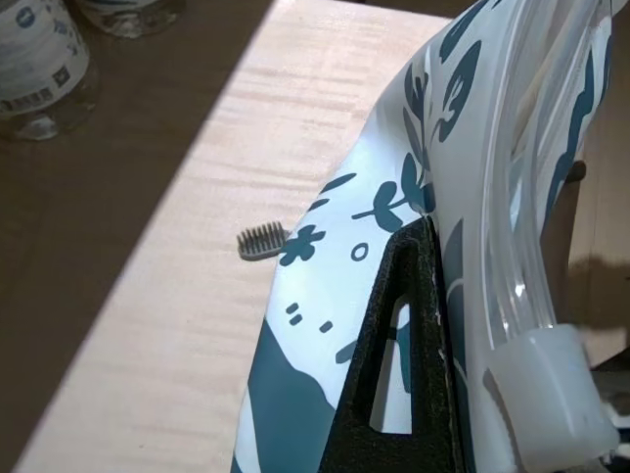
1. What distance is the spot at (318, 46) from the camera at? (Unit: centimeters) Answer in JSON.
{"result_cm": 39.8}
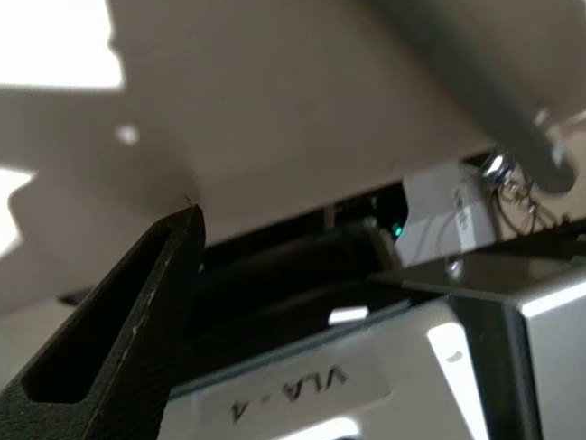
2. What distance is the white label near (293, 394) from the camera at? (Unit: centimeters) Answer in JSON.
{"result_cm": 29.6}
